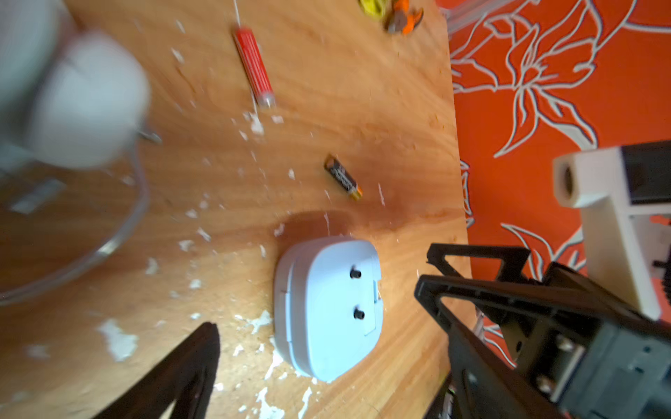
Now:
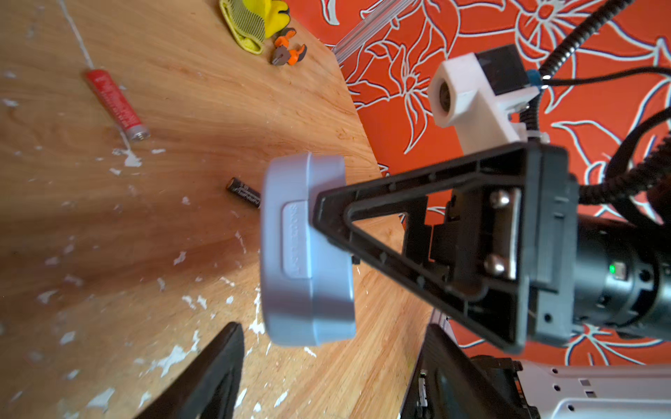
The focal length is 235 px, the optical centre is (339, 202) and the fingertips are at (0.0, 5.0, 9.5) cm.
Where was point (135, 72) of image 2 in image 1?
[271, 30]
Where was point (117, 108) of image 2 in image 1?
[255, 70]
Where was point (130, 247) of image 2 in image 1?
[245, 212]
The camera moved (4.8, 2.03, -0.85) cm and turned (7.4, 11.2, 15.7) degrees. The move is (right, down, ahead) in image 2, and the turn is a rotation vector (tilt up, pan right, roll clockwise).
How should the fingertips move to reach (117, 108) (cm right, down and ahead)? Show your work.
In image 1: (255, 70)
Lens distortion: small
Corrected for the turn = (255, 70) rotated by (-7.4, -11.2, -15.7) degrees = (174, 130)
Parallax in x = 174 - 117 = 57 px
Pixels from centre = 174 - 339 = -165 px
Depth = (focal length * move right - pixels from centre * move ahead) / parallax = (235 * 4.8 - (-165) * (-0.85)) / 57 = (1128 - 140.25) / 57 = 987.75 / 57 = 17.3 cm
Right of the camera ~ -16.4 cm
Down from the camera ~ -6.6 cm
From the fingertips = (right, down, depth) - fingertips = (-16.4, -6.6, 17.3) - (0.0, 5.0, 9.5) = (-16.4, -11.6, 7.8) cm
Would closing now pinch that exact spot? no
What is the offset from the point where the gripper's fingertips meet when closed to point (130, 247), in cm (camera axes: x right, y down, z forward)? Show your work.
In image 1: (245, 212)
Lens distortion: small
Corrected for the turn = (245, 212) rotated by (-7.4, -11.2, -15.7) degrees = (196, 281)
Parallax in x = 196 - 130 = 66 px
Pixels from centre = 196 - 339 = -143 px
Depth = (focal length * move right - pixels from centre * move ahead) / parallax = (235 * 4.8 - (-143) * (-0.85)) / 66 = (1128 - 121.55) / 66 = 1006.45 / 66 = 15.2 cm
Right of the camera ~ -13.5 cm
Down from the camera ~ 2.7 cm
From the fingertips = (right, down, depth) - fingertips = (-13.5, 2.7, 15.2) - (0.0, 5.0, 9.5) = (-13.5, -2.3, 5.7) cm
Would closing now pinch that exact spot? no
